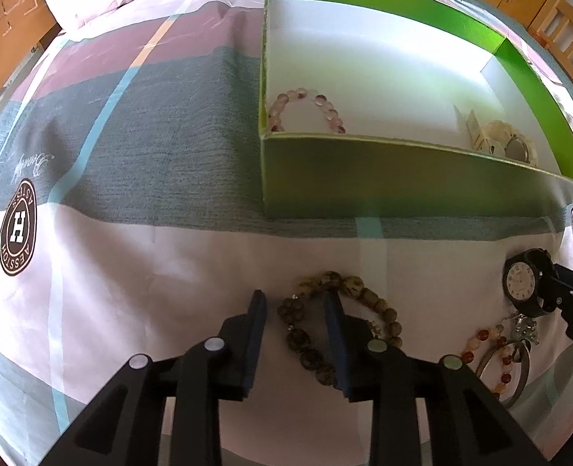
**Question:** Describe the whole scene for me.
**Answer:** A black two-fingered gripper reaches over a beaded bracelet lying on striped grey and pink fabric. Behind it is an open box with green sides and a white inside, holding some more beaded jewellery. A black watch and more jewellery lie on the fabric to the right.

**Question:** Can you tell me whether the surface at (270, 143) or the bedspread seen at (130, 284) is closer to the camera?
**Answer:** The nearer one is the surface at (270, 143).

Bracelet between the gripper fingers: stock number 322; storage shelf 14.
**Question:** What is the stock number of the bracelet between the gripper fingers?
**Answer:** The bracelet's stock number is 322.

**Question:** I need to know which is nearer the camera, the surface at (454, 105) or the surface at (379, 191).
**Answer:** the surface at (379, 191)

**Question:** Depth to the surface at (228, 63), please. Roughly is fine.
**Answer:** Around 17 cm.

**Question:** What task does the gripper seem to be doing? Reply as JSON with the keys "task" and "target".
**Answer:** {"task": "picking up a piece of jewellery from the fabric", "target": "brown beaded bracelet"}

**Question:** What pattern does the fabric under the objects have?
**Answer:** The fabric has broad grey and pale pink bands crossed by light blue stripes.

